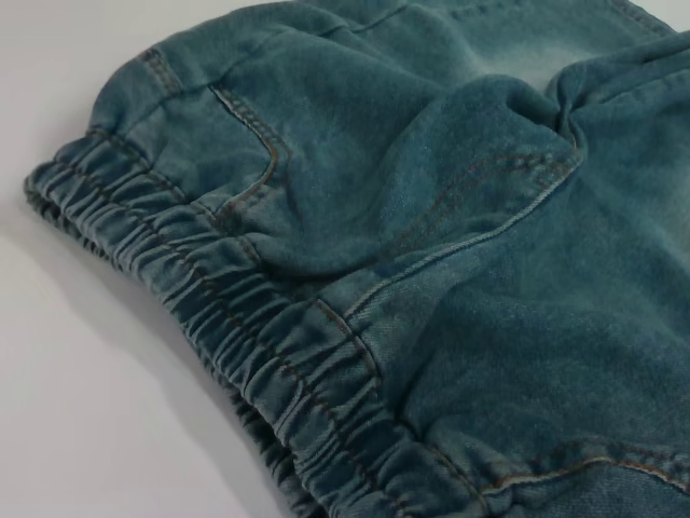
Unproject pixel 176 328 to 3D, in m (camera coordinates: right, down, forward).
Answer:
(-0.063, 0.026, 0.259)

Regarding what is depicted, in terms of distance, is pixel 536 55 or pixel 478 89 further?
pixel 536 55

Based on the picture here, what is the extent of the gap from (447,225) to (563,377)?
8.1 cm

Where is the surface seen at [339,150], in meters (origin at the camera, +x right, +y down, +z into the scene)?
(0.001, -0.056, 0.329)

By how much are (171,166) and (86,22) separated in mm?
131

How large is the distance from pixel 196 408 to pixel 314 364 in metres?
0.046

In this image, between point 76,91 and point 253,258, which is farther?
point 76,91

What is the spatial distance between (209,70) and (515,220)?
0.566 ft

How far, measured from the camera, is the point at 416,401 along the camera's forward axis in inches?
9.93

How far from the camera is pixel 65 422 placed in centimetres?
22.7

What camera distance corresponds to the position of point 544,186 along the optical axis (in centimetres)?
30.6

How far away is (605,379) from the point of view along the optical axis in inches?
10.42

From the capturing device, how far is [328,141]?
1.086 ft

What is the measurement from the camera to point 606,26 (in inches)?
19.71

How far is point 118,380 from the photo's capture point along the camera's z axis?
0.239 metres

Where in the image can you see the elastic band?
[216, 313]

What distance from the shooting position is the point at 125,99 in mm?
310

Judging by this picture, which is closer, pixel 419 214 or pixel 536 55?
pixel 419 214
